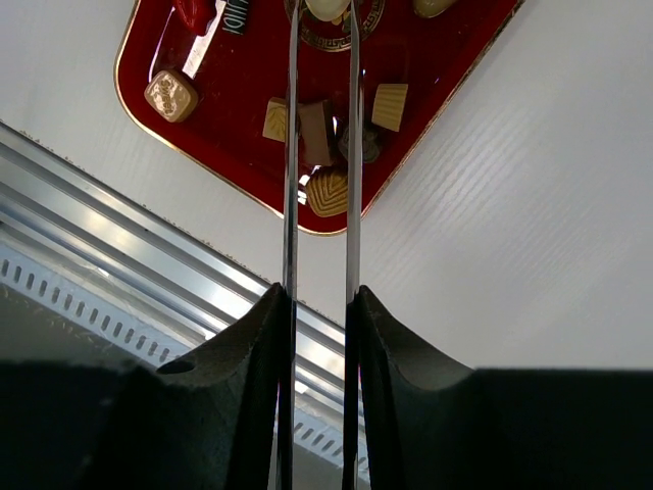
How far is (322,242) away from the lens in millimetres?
276

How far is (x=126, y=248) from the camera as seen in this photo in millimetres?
297

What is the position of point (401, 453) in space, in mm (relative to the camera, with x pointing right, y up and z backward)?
(12, -33, -63)

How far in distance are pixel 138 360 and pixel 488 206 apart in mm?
306

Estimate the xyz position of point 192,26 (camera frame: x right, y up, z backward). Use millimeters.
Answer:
(-74, 120, -217)

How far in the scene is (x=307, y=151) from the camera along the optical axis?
229 mm

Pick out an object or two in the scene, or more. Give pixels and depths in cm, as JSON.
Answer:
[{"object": "chocolate", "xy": [329, 191], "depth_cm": 23.8}, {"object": "metal rail", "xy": [153, 225], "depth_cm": 28.6}]

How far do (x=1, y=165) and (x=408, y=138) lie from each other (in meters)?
0.282

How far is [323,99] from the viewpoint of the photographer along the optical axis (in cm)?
23.4

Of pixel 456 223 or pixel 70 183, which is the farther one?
pixel 70 183

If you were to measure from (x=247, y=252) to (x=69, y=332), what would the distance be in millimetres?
183

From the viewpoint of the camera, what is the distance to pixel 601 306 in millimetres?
271

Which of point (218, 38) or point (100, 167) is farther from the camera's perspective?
point (100, 167)

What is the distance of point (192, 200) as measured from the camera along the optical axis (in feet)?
0.901

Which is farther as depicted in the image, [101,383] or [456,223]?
[456,223]

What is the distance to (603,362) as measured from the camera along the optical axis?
0.290 m

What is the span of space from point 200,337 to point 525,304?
248 millimetres

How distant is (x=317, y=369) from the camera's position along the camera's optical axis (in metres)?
0.324
